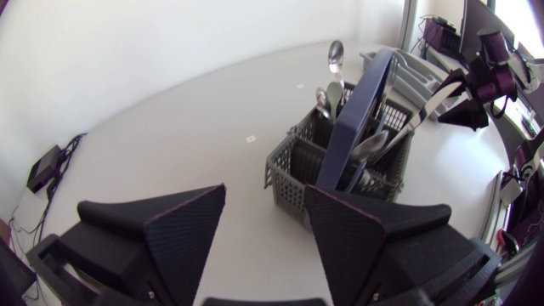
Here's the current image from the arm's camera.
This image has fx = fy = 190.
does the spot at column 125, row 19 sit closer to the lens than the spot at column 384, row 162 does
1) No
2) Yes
1) No
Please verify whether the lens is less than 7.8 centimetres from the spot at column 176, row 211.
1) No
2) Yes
2) Yes
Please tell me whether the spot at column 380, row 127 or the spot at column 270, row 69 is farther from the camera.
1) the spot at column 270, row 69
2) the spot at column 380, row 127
1) the spot at column 270, row 69
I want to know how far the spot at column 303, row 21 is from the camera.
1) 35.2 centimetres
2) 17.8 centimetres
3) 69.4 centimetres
3) 69.4 centimetres
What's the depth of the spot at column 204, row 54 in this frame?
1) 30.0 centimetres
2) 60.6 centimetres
2) 60.6 centimetres
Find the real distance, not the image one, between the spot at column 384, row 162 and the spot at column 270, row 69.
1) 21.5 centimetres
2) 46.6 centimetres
2) 46.6 centimetres
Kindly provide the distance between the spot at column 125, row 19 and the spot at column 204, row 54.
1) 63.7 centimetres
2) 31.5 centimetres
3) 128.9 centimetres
2) 31.5 centimetres
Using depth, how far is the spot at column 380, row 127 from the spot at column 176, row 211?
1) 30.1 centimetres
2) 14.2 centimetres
1) 30.1 centimetres
